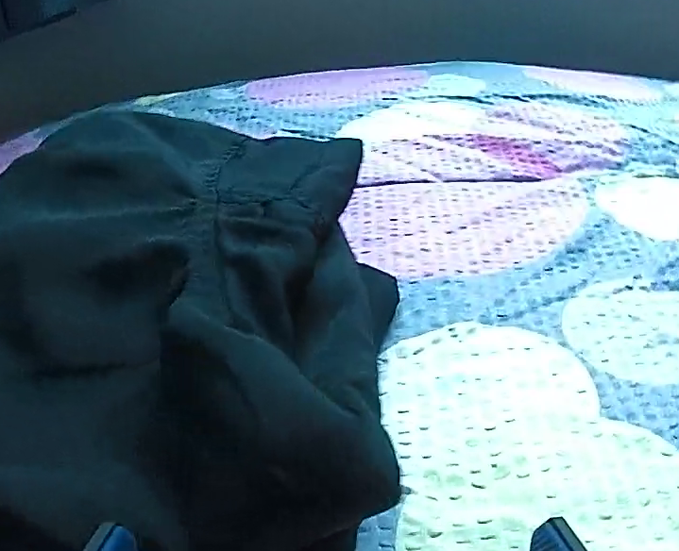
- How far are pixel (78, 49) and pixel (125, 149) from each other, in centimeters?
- approx 62.4 centimeters
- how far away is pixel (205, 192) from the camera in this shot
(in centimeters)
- 24.9 centimeters from the camera.
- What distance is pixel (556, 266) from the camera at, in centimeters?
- Around 28.8 centimeters.
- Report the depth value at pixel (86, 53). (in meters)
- It's roughly 0.767 meters from the lens.
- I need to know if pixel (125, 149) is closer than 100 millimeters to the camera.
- nope
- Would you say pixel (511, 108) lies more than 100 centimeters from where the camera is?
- nope
